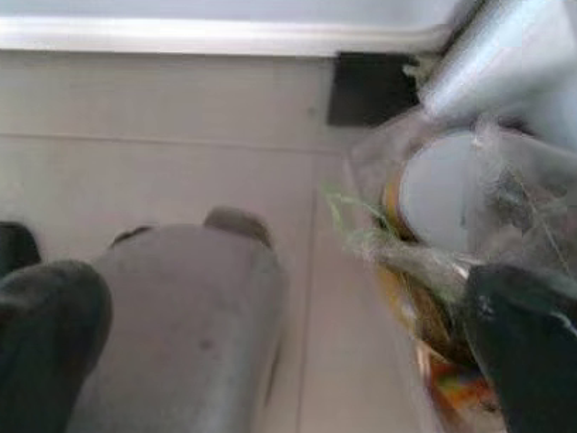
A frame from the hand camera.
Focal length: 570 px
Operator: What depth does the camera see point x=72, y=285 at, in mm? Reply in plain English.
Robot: In this image, the depth of point x=72, y=285 is roughly 85 mm.
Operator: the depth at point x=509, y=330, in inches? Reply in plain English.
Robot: Relative to the camera, point x=509, y=330 sits at a depth of 3.5 in.
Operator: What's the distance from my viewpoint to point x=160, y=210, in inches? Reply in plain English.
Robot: Point x=160, y=210 is at a depth of 22.2 in.
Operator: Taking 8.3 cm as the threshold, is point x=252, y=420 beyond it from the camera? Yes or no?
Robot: Yes
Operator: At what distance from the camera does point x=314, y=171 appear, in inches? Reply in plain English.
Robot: Seen from the camera, point x=314, y=171 lies at a depth of 21.6 in.
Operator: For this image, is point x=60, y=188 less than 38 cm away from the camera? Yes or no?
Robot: No
